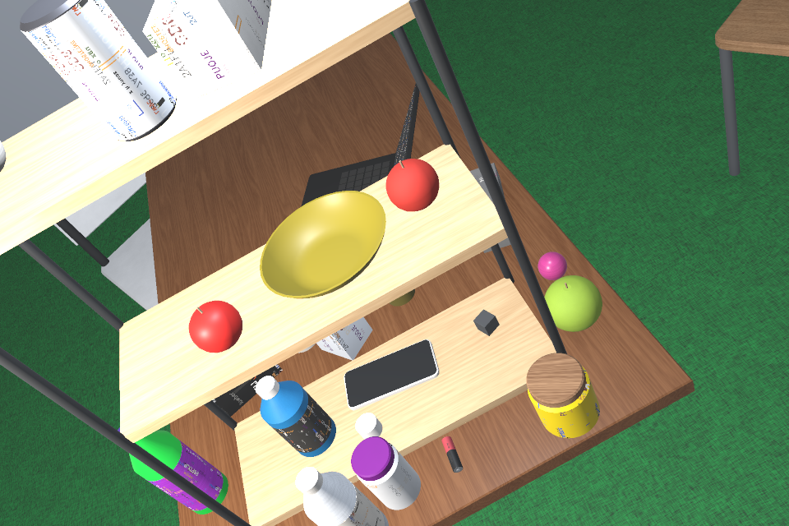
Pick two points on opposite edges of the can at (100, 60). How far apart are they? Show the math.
Real size ~ 6.5 cm
Edges: (71, 87), (130, 35)
Apparent size = sqrt((130 - 71)**2 + (87 - 35)**2) = 79 px
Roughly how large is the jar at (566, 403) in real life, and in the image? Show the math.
Real size ~ 11.1 cm
Edges: (543, 356), (582, 434)
Apparent size = sqrt((582 - 543)**2 + (434 - 356)**2) = 87 px
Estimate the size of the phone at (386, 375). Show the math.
Real size ~ 14.9 cm
Edges: (346, 392), (435, 356)
Apparent size = sqrt((435 - 346)**2 + (392 - 356)**2) = 96 px
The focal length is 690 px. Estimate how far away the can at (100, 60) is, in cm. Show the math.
Depth = focal length * real size / apparent size = 690 * 6.5 / 79 = 56.8 cm
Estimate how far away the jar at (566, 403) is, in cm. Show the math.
Depth = focal length * real size / apparent size = 690 * 11.1 / 87 = 88.0 cm
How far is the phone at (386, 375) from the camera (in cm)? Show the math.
Depth = focal length * real size / apparent size = 690 * 14.9 / 96 = 107.1 cm
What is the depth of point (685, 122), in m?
2.192
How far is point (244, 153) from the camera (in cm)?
171.1
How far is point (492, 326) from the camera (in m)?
1.037
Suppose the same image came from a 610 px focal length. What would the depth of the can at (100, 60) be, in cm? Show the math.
Depth = focal length * real size / apparent size = 610 * 6.5 / 79 = 50.2 cm
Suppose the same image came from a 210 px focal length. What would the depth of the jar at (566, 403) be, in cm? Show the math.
Depth = focal length * real size / apparent size = 210 * 11.1 / 87 = 26.8 cm
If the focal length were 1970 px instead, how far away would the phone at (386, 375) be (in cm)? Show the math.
Depth = focal length * real size / apparent size = 1970 * 14.9 / 96 = 305.8 cm
